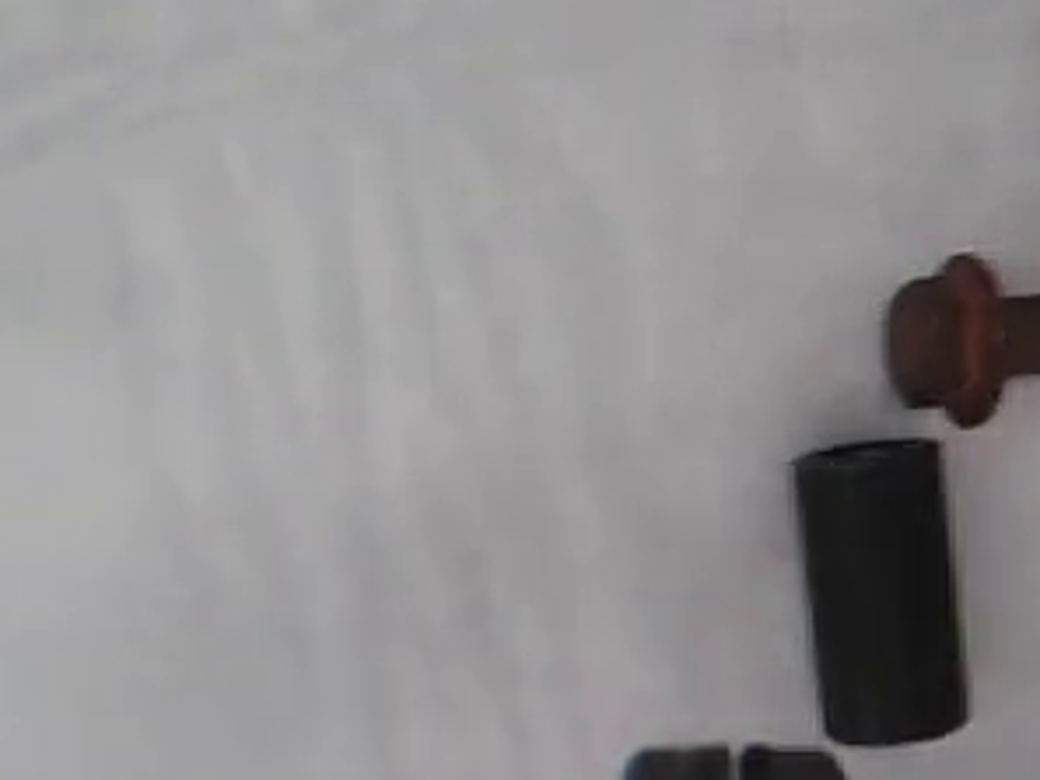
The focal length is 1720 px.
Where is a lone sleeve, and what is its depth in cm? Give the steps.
Position in the image: (880, 589)
Edge pixels: (866, 441), (896, 744)
Size in pixels = √((896 - 866)² + (744 - 441)²) = 304 px
True size ≈ 3.4 cm
Depth = focal length · true size / size in pixels = 1720 · 3.4 / 304 = 19.2 cm
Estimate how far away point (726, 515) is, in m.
0.202
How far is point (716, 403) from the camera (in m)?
0.201
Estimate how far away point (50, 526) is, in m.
0.188
